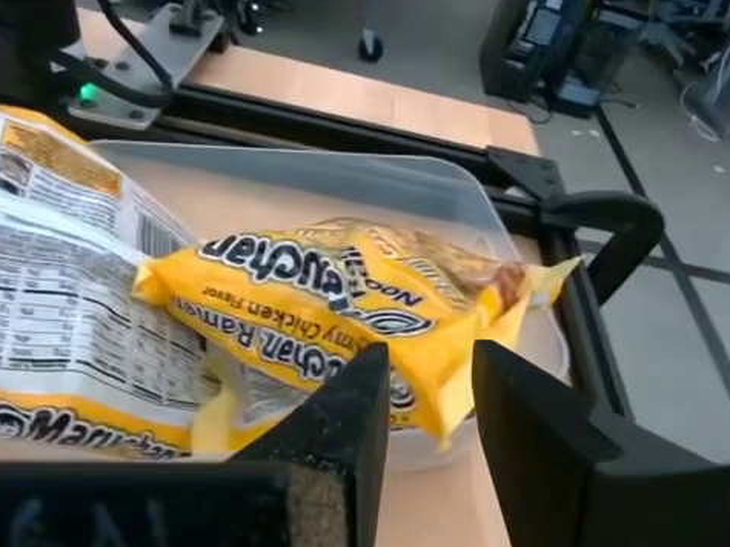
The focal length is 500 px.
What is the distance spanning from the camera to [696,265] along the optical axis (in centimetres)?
186.5

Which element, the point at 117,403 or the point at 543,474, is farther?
the point at 117,403

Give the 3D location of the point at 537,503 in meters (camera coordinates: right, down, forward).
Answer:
(0.025, 0.034, 0.071)

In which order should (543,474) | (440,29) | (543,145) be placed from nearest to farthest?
(543,474) < (543,145) < (440,29)

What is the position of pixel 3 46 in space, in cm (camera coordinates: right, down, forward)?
(-20.9, -13.1, 29.1)

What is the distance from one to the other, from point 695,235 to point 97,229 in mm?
2351

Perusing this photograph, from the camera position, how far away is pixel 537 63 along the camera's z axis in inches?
92.52

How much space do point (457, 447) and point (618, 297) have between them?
5.331 feet

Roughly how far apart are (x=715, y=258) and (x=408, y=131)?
2011mm

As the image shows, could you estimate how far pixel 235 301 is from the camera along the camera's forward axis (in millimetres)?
163

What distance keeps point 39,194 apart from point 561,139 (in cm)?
246.4

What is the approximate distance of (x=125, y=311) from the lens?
0.540ft

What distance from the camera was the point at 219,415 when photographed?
17.6 cm

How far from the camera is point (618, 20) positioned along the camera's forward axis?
2.21 m

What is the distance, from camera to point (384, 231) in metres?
0.20

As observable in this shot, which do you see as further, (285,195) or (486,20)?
(486,20)

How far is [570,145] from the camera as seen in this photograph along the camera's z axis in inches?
90.44

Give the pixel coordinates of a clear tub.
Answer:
(458, 192)
